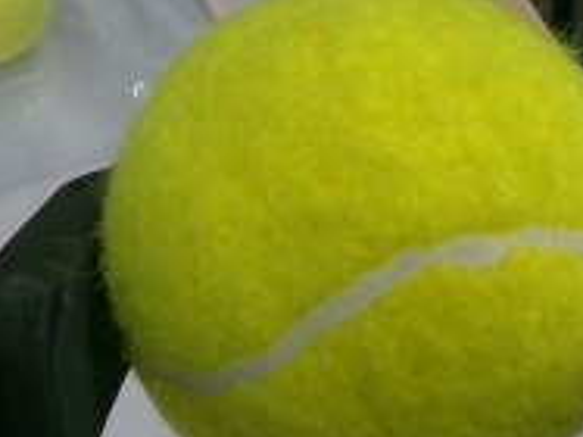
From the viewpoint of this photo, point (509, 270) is 6.2 centimetres away.
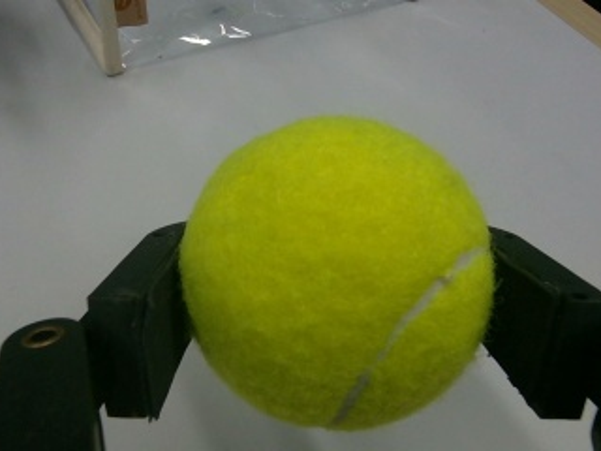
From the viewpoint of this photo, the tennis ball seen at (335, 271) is 6.7 centimetres away.
